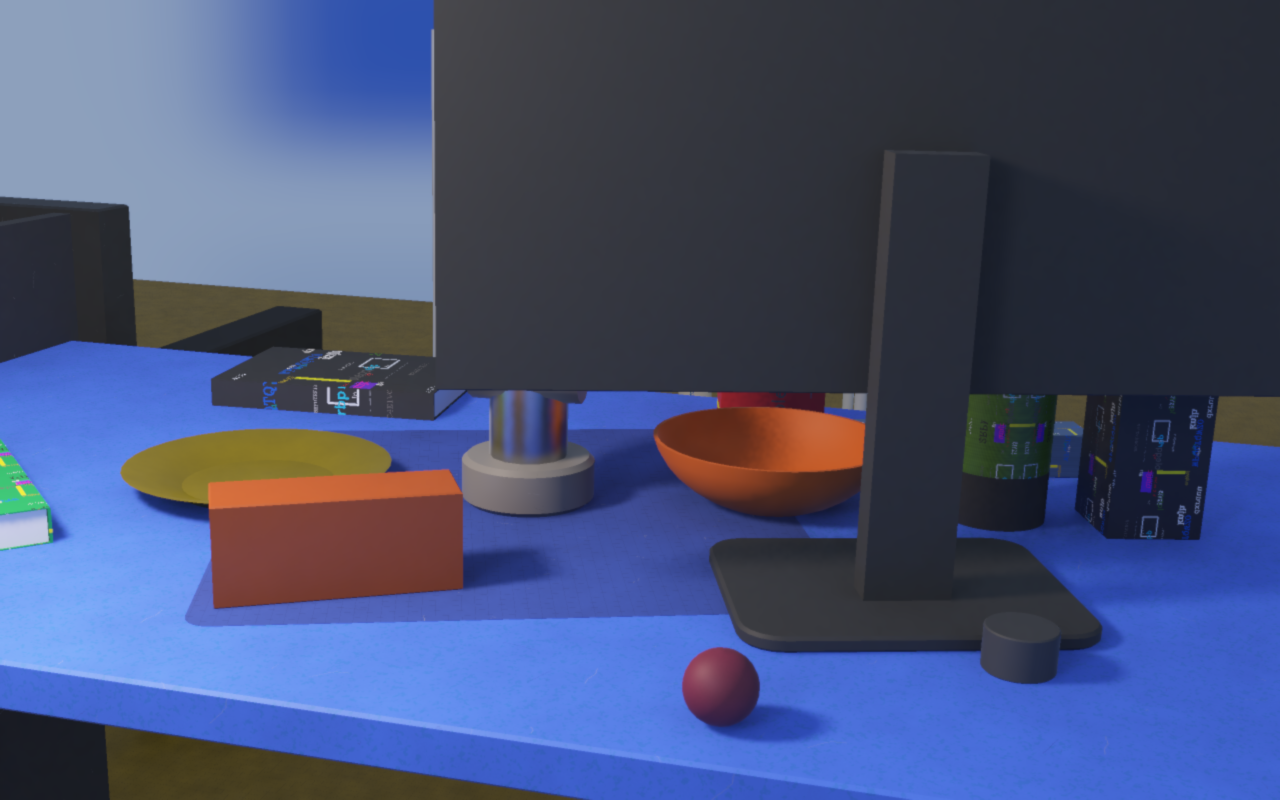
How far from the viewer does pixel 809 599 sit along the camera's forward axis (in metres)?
0.873

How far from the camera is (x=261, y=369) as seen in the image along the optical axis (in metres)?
1.350

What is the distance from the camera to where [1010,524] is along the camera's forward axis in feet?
3.401

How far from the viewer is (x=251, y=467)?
1121 millimetres

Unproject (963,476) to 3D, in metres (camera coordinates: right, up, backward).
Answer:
(0.236, -0.056, -1.043)

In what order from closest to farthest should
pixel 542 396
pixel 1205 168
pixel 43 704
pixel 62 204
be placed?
1. pixel 43 704
2. pixel 1205 168
3. pixel 542 396
4. pixel 62 204

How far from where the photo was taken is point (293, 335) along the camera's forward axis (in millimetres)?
2485

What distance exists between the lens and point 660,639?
2.735 feet

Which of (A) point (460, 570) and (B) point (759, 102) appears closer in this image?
(B) point (759, 102)

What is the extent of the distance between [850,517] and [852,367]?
0.224 metres

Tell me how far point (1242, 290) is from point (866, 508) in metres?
0.266

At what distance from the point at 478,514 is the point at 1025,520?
0.397 meters

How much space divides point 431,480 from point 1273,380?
0.529 meters

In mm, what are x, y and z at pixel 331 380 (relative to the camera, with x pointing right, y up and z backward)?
(-284, 18, -1316)

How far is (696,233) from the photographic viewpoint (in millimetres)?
836

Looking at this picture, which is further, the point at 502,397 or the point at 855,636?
the point at 502,397

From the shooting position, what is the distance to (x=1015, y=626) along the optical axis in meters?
0.802
